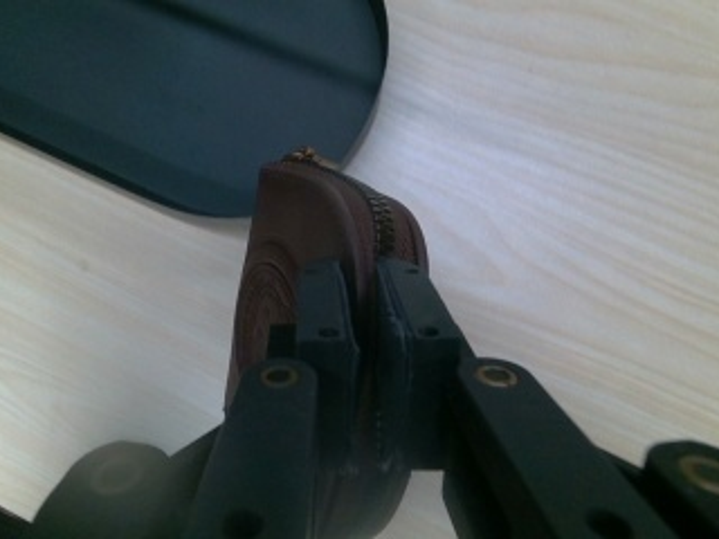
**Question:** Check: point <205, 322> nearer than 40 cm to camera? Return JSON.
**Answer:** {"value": true}

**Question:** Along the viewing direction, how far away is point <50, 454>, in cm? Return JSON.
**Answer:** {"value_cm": 26}

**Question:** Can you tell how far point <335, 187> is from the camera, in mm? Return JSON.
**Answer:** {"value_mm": 139}

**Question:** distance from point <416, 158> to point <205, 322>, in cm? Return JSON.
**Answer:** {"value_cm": 14}

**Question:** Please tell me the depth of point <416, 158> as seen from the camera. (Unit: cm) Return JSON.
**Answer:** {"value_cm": 25}

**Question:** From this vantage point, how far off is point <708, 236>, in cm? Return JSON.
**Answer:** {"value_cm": 25}

